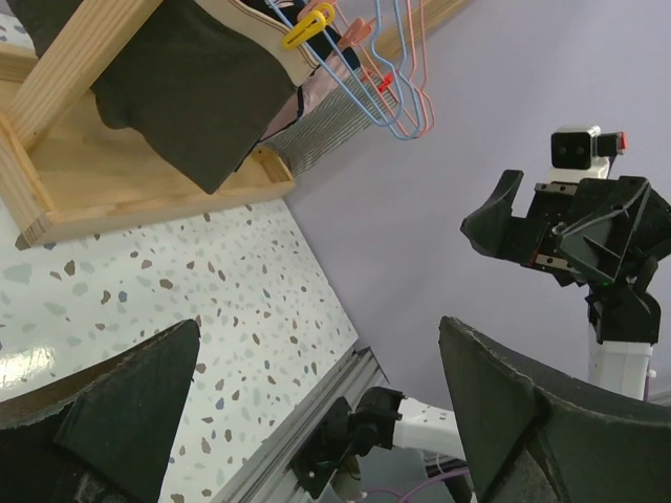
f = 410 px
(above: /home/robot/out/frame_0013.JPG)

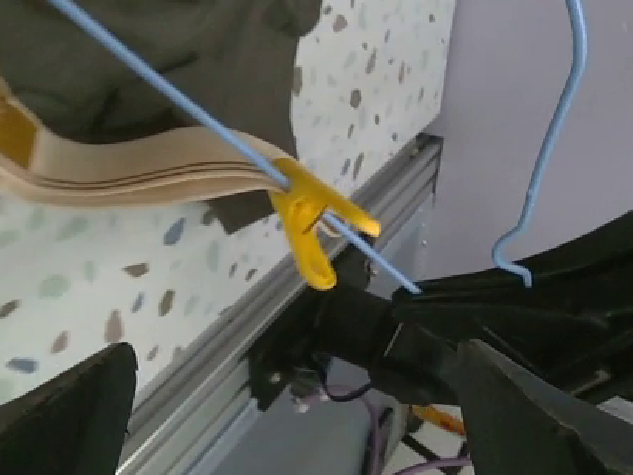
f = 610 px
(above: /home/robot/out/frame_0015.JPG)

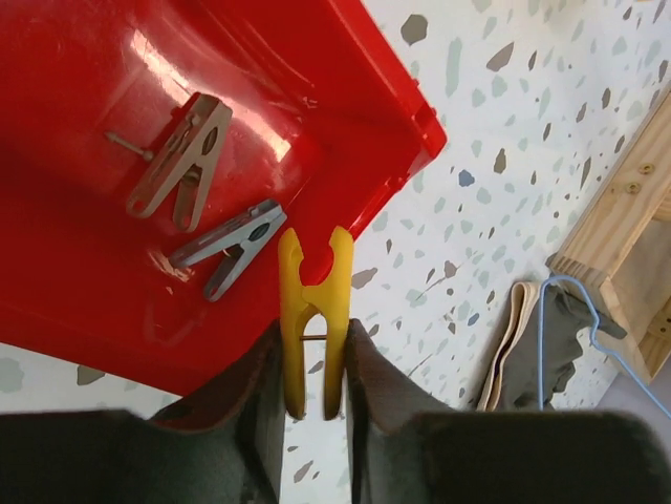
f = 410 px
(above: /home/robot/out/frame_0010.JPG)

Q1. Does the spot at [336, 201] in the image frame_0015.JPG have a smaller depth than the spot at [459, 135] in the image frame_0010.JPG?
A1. yes

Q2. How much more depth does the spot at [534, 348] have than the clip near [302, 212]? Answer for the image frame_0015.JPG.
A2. 6.3 cm

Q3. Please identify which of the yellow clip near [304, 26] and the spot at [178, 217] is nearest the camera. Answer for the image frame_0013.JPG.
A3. the yellow clip near [304, 26]

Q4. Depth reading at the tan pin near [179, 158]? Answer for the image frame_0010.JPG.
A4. 15.7 cm

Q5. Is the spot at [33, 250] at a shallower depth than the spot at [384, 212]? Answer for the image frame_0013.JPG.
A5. yes

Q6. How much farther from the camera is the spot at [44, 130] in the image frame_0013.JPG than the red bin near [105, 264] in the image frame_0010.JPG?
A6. 27.5 cm

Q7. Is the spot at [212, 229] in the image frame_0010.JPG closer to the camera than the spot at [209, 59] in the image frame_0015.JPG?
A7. yes

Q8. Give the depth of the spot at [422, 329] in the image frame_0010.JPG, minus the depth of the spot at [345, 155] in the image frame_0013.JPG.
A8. -57.4 cm

